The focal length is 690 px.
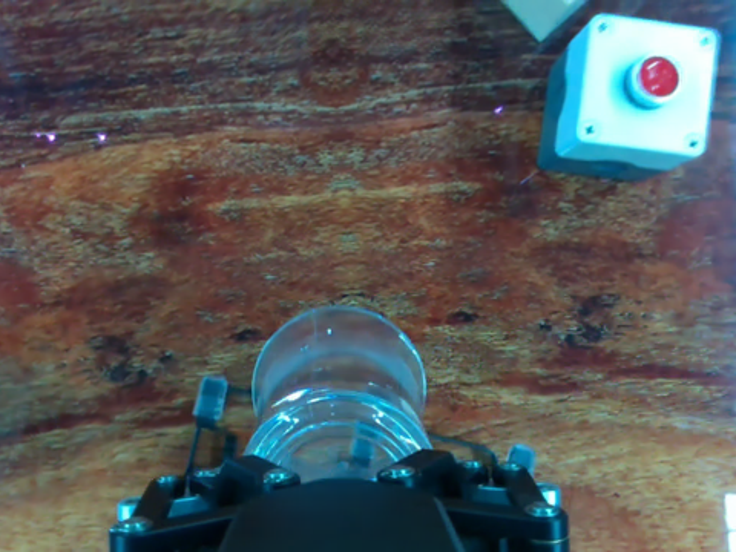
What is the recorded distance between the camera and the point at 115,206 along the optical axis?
0.468 m

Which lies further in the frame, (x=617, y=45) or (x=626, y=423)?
(x=626, y=423)

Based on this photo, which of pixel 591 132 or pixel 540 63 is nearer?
pixel 591 132

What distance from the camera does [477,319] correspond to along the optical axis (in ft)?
1.561

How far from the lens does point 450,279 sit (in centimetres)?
47.6

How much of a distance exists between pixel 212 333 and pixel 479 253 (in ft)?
0.625

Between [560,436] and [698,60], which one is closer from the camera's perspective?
[698,60]

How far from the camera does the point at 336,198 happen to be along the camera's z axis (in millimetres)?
475

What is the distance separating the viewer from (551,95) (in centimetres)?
46.8

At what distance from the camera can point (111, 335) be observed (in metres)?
0.464

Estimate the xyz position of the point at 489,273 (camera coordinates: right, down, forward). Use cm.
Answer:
(8.3, -0.2, 47.7)

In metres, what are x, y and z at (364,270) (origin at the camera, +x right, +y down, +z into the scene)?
(-0.003, -0.004, 0.474)

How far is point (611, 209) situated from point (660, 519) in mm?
213

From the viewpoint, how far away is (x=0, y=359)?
1.509 feet

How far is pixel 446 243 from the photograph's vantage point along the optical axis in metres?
0.477

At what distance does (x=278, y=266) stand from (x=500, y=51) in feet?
0.697

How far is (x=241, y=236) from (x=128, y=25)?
0.538ft

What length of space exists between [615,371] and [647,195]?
123mm

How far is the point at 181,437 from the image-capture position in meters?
0.464

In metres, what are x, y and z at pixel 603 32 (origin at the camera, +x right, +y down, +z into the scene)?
(0.133, -0.138, 0.402)

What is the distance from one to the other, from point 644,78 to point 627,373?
0.198 m
